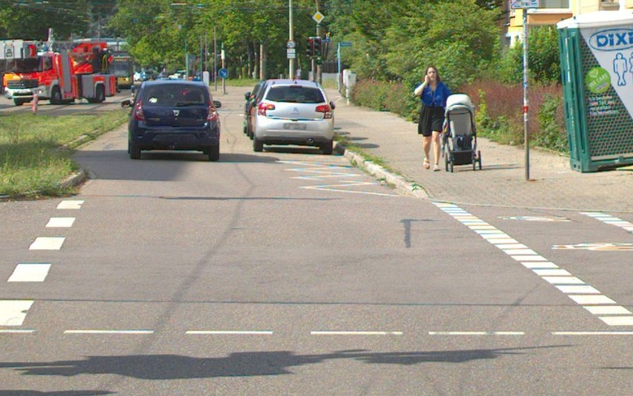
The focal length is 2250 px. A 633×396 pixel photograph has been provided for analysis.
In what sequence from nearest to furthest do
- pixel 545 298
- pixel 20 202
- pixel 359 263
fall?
pixel 545 298
pixel 359 263
pixel 20 202

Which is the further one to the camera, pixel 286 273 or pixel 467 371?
pixel 286 273

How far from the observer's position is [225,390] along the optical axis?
35.1 feet

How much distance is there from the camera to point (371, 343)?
12.6m

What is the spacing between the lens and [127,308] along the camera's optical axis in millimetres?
14472

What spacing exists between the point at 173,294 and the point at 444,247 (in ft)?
16.3

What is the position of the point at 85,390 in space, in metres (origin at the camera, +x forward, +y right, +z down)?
(10.68, -1.09, 0.90)

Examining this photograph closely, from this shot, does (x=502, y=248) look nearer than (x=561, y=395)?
No

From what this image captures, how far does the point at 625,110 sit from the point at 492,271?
1586cm

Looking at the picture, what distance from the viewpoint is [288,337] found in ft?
42.3

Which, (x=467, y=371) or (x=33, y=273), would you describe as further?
(x=33, y=273)

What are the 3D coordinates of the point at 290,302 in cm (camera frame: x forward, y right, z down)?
(1483, -17, 68)

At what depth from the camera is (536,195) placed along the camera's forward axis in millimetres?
29149

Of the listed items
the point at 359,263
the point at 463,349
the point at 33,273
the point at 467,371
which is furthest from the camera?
the point at 359,263

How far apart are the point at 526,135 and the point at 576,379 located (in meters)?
35.5

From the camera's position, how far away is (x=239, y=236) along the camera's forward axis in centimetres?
2115

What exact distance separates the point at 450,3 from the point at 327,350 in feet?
212

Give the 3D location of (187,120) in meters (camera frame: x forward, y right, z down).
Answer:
(42.00, -2.40, -1.43)

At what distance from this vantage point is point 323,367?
38.0 feet

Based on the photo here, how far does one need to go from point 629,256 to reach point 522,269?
1.62 metres

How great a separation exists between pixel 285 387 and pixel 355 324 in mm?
2945

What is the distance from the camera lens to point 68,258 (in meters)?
18.3

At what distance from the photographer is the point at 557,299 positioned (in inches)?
594
